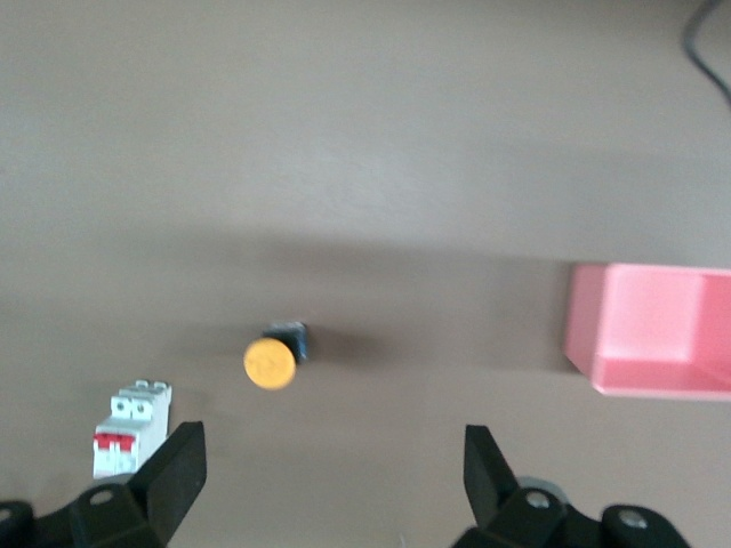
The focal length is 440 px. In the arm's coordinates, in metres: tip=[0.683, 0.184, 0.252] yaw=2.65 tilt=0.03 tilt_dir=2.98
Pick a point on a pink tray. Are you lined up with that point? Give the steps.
Pink tray: at (648, 328)
Where the gripper would land: (346, 310)
Offset right in the image: about 0.297 m
Offset up in the image: about -0.026 m
Image right, in the arm's axes = (cos(yaw), sin(yaw)) = (cos(2.65), sin(2.65)) = (-0.882, 0.472)
Image up, in the arm's axes = (-sin(yaw), cos(yaw)) = (-0.472, -0.882)
Move = offset right * image right + offset up * image up = 0.297 * (-0.882, 0.472) + (-0.026) * (-0.472, -0.882) = (-0.250, 0.163) m
Goal = tip + move = (0.683, 0.184) + (-0.250, 0.163) = (0.433, 0.347) m
Distance to move = sqrt((-0.250)^2 + 0.163^2) = 0.298 m
Lined up (within 0.02 m)? 0.298 >= 0.02, so no
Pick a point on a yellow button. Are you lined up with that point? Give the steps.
Yellow button: at (267, 359)
Where the gripper would land: (346, 310)
Offset right in the image: about -0.061 m
Offset up in the image: about -0.022 m
Image right, in the arm's axes = (cos(yaw), sin(yaw)) = (cos(2.65), sin(2.65)) = (-0.882, 0.472)
Image up, in the arm's axes = (-sin(yaw), cos(yaw)) = (-0.472, -0.882)
Move = offset right * image right + offset up * image up = -0.061 * (-0.882, 0.472) + (-0.022) * (-0.472, -0.882) = (0.064, -0.009) m
Goal = tip + move = (0.683, 0.184) + (0.064, -0.009) = (0.747, 0.175) m
Distance to move = sqrt(0.064^2 + (-0.009)^2) = 0.065 m
Lined up (within 0.02 m)? 0.065 >= 0.02, so no
